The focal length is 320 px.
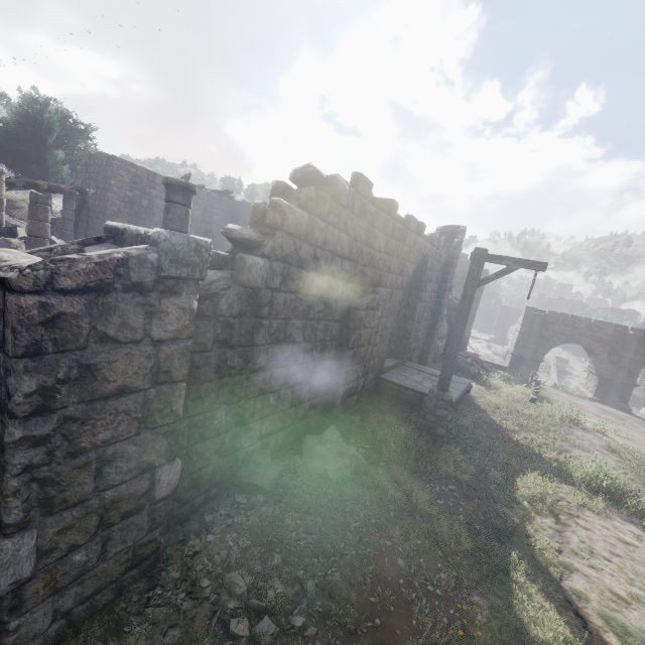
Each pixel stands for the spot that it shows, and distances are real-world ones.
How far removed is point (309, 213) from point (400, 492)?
15.6 feet

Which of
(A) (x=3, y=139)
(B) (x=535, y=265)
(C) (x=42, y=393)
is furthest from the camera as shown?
(A) (x=3, y=139)

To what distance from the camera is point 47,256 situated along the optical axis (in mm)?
3010

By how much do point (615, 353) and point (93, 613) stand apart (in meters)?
29.9

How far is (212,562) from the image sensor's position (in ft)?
12.4

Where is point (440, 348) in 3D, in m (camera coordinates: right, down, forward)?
(6.74, 1.46, 18.36)

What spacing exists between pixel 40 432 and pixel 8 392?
370 mm

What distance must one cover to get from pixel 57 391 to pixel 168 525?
2.66 metres

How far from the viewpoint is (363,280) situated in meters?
7.17

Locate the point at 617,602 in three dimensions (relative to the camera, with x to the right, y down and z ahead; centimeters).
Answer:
(383, 363, 419)

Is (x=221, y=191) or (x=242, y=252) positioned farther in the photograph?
(x=221, y=191)

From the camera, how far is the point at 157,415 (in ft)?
10.1

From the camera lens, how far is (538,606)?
3914mm

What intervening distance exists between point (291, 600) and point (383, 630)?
1.02 meters

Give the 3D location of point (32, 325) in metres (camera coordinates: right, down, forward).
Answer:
(-1.92, 0.02, 2.14)

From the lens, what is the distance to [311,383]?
21.0 ft

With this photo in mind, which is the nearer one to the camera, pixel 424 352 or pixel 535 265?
pixel 535 265

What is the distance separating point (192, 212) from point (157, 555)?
25.6 meters

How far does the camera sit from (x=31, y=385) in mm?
2205

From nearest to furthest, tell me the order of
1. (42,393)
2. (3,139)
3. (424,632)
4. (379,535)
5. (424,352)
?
(42,393), (424,632), (379,535), (424,352), (3,139)

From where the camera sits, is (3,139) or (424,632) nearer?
(424,632)

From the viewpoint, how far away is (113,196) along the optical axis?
64.8 ft

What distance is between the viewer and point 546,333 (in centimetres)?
2419
